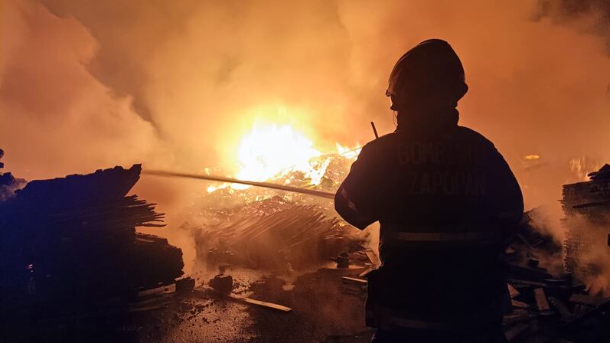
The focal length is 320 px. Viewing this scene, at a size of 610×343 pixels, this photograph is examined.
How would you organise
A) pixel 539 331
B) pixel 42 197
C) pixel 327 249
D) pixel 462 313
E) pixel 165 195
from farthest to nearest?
pixel 165 195 > pixel 327 249 > pixel 42 197 > pixel 539 331 > pixel 462 313

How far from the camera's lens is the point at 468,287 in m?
1.89

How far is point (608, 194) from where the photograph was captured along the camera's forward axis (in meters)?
6.06

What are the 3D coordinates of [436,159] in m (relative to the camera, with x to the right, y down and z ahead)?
(0.79, -0.07, 1.94)

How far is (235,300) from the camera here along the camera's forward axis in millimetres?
6552

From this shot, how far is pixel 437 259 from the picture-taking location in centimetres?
186

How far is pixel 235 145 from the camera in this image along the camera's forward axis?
64.3ft

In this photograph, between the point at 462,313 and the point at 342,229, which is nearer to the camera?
the point at 462,313

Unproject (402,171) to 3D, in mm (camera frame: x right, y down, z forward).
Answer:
(586, 2, 1959)

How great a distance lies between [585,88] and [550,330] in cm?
879

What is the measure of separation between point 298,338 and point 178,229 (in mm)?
8639

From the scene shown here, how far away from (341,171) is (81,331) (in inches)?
482

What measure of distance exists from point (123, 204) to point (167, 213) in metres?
7.88

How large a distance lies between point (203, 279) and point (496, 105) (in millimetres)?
12239

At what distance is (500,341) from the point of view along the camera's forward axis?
194 cm

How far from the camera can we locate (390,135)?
6.82ft

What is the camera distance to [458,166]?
1963mm

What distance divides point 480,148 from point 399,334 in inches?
49.5

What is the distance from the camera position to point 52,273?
5.77 metres

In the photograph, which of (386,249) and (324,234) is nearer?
(386,249)

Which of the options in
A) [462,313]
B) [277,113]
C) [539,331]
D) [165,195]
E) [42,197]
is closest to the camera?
[462,313]

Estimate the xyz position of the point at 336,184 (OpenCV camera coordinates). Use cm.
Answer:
(149, 60, 1541)
